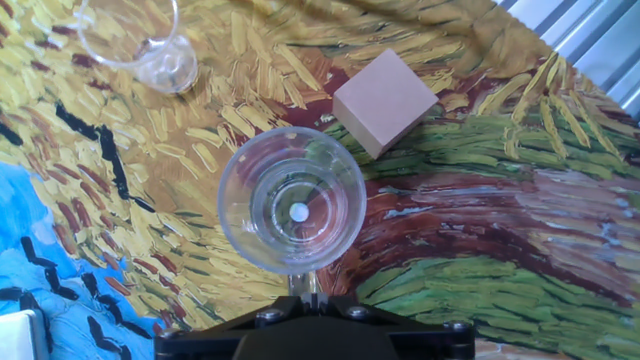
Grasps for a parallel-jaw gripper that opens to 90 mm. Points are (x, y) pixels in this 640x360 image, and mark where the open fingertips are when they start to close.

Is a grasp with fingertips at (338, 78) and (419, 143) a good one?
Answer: Yes

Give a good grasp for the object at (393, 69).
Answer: [[347, 75], [414, 143]]

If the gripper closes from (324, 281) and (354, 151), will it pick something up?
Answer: Yes

